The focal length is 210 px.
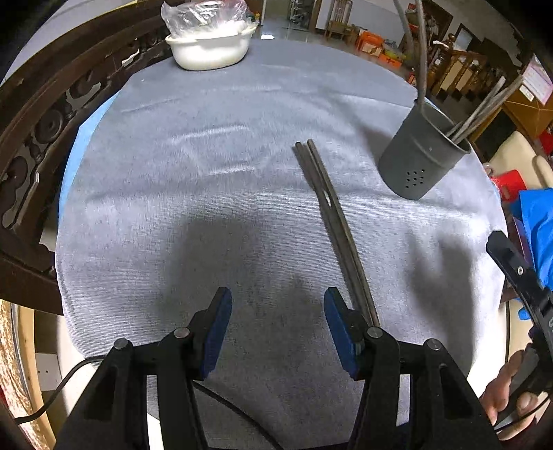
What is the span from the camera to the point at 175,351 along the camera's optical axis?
0.065m

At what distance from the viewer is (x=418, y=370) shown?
0.175ft

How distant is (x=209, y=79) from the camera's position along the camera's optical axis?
0.288 m

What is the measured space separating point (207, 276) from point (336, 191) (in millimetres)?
151

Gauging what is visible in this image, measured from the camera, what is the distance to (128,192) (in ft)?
0.600

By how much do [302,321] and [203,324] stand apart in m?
0.097

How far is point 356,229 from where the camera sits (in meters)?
0.199

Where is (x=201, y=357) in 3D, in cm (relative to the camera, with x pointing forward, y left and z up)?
(6.7, 2.8, -4.4)

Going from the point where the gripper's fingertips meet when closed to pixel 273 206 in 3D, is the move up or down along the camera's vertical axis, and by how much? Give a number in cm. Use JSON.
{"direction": "up", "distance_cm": 6.5}

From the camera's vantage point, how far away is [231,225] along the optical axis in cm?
18.4

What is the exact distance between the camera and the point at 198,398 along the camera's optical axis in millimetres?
123

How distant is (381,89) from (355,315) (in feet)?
1.729

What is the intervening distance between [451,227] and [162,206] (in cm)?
35.8

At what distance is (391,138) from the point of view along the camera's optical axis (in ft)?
0.909

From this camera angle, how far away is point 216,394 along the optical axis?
12.6cm

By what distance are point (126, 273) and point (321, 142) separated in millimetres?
258

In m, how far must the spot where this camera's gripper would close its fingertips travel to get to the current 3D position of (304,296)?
0.046

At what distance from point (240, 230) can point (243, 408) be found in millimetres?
151

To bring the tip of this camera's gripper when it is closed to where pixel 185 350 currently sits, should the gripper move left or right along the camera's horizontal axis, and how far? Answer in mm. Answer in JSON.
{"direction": "left", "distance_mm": 35}

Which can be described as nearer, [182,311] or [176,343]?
[176,343]

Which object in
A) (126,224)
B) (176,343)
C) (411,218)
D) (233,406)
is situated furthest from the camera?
(411,218)

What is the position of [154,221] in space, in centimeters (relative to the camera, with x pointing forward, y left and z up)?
(17.5, 11.3, 1.6)

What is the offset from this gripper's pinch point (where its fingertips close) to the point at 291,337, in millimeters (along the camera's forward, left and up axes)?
(23, -13, -42)

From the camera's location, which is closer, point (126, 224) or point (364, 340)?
point (364, 340)

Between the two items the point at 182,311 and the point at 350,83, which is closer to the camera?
the point at 182,311

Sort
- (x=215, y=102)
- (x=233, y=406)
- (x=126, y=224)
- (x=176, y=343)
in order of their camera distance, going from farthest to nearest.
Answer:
(x=215, y=102), (x=126, y=224), (x=233, y=406), (x=176, y=343)

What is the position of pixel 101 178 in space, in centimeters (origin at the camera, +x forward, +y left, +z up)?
(18.5, 21.0, 7.3)
